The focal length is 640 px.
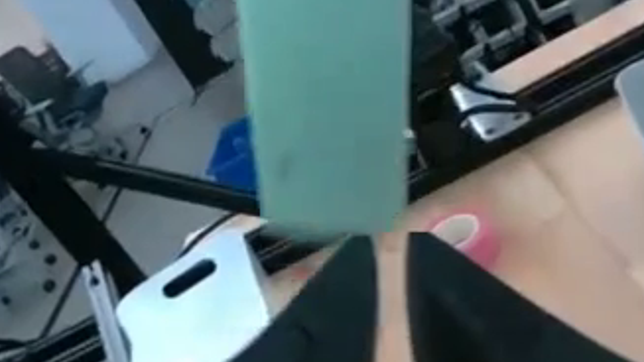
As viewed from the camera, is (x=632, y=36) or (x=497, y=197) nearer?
(x=497, y=197)

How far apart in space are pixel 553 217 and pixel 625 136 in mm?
107

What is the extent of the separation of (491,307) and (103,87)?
517.0 centimetres

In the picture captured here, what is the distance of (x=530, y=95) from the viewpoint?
25.59 inches

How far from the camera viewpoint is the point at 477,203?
58.1 centimetres

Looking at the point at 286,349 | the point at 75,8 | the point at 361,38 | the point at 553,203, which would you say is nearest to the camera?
the point at 286,349

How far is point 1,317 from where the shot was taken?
3345 millimetres

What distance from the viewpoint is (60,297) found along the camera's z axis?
10.437ft

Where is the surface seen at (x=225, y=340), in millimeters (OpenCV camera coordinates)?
(-81, 135, 546)

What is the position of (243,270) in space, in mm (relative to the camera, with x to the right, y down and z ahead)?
(-72, 82, 596)

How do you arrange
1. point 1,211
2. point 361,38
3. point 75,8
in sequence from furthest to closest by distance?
point 75,8 → point 1,211 → point 361,38

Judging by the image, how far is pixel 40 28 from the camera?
4.804m

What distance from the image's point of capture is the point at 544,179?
0.558m

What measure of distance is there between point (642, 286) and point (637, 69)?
0.161 m

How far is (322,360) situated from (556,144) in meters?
0.572

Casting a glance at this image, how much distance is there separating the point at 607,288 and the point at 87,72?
5.044 metres

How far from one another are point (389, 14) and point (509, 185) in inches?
19.66

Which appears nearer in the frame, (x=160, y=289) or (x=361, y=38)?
(x=361, y=38)

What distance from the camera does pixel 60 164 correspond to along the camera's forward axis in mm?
598

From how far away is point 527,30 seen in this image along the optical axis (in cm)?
224.9

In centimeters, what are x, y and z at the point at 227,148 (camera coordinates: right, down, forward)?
(-38.3, -13.5, 260.0)

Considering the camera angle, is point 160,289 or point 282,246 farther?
point 282,246

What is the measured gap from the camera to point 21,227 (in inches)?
145.95
